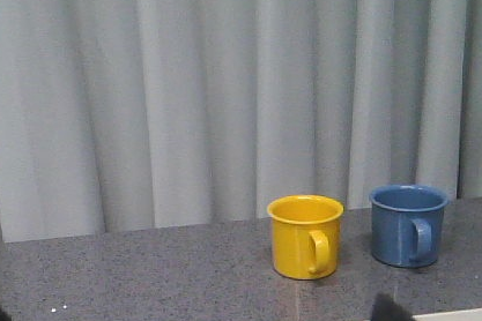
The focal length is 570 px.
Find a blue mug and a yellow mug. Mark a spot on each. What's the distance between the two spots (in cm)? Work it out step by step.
Blue mug: at (407, 211), depth ~ 55.9 cm
Yellow mug: at (298, 253), depth ~ 56.7 cm
Offset in the image plane ~ 11.2 cm
Depth offset = 56.7 - 55.9 = 0.8 cm
Straight-line distance = sqrt(offset in the image plane**2 + depth offset**2) = sqrt(11.2**2 + 0.8**2) = 11.2 cm
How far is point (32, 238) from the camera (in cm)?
73.2
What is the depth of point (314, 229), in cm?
55.1
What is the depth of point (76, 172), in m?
0.701
